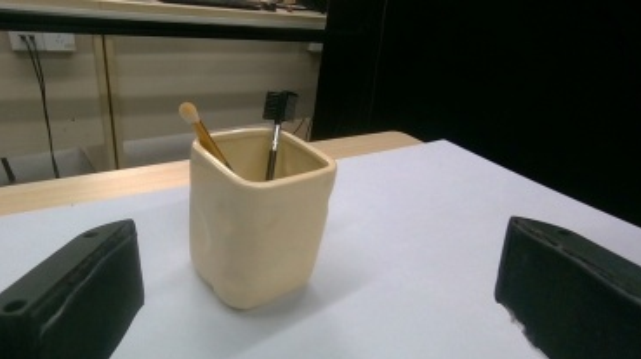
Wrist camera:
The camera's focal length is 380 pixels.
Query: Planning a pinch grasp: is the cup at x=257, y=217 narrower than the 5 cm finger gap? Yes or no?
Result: No
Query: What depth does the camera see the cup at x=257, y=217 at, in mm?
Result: 229 mm
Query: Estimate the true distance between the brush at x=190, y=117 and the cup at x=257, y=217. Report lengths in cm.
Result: 8 cm
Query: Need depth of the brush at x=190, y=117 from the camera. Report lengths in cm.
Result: 25 cm
